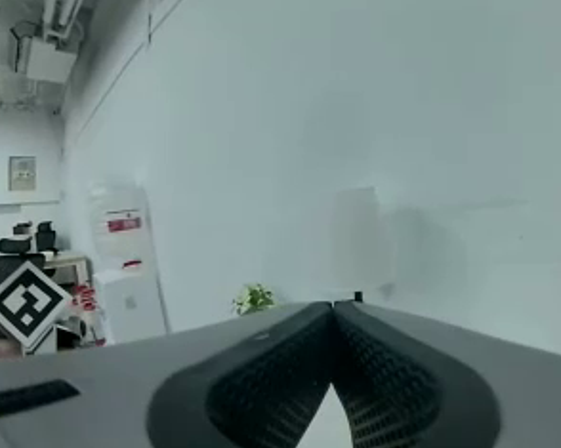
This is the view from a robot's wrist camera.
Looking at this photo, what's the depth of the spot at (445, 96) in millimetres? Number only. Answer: 461
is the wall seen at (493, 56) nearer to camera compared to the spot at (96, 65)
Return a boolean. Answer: True
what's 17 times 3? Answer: 17 times 3 is 51.
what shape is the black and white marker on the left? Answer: it's a square, tilted so it looks like a diamond.
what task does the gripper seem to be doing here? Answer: no clear task is visible, since the fingers are together and nothing obvious is being held.
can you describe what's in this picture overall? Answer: it's an indoor room with big pale walls, seen past dark gripper fingers in the foreground. there's some leafy greenery near the middle, and a white cabinet-like thing stands against the wall on the left. further back on the left there's some office-type clutter and a framed thing hanging up.
